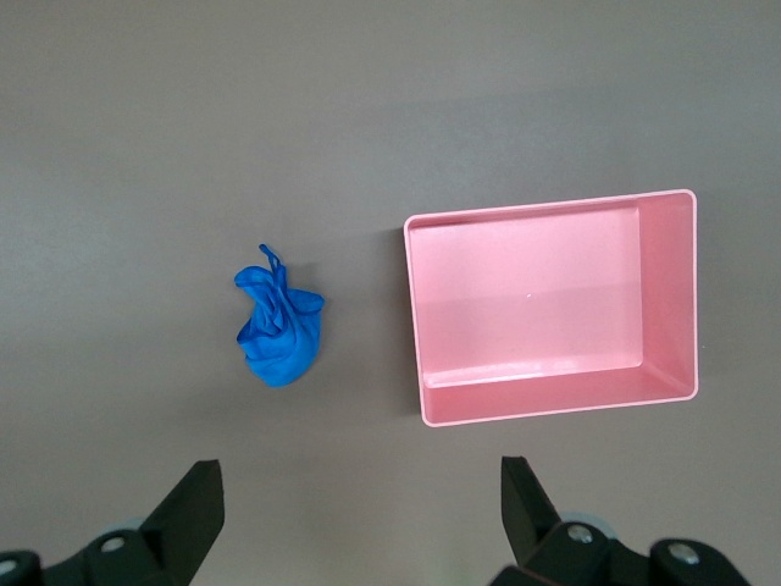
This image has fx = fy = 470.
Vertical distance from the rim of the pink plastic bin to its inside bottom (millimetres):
81 millimeters
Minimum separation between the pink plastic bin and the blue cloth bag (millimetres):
112 millimeters
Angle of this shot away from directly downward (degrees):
8 deg
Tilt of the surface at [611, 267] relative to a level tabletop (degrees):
0 deg
